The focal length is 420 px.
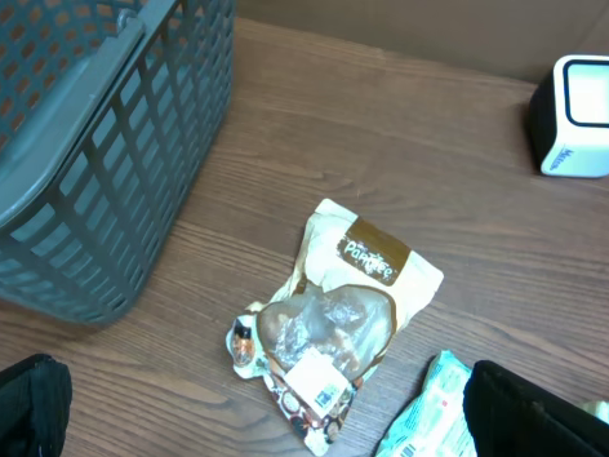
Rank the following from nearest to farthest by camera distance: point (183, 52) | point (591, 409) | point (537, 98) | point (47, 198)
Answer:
point (47, 198)
point (183, 52)
point (591, 409)
point (537, 98)

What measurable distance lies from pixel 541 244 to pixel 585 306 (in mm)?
77

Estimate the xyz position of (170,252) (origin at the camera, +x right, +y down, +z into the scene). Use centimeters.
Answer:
(-15.1, 2.7, 46.2)

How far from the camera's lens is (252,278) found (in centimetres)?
45.5

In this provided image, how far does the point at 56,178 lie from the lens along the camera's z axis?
20.7 centimetres

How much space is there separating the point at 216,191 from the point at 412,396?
31.0 cm

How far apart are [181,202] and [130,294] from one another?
4.57 inches

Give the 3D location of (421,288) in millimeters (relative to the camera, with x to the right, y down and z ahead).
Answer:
(122, 63, 455)

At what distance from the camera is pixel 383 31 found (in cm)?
64.3

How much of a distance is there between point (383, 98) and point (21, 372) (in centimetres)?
58.7

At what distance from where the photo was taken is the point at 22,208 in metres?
0.186

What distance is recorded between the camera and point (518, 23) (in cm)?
57.8

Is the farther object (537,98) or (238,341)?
(537,98)

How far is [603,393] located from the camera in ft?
1.402

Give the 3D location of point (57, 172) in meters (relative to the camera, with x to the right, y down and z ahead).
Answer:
(-0.125, -0.029, 0.201)

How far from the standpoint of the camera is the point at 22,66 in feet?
1.566

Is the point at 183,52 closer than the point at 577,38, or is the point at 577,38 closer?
the point at 183,52

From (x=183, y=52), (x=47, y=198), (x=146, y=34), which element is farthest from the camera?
(x=183, y=52)

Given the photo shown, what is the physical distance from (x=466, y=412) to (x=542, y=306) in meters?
0.426

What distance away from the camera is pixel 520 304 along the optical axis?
0.465 metres

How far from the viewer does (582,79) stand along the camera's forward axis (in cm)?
51.9

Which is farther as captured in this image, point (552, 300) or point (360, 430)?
point (552, 300)

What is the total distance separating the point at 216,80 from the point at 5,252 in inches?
11.41
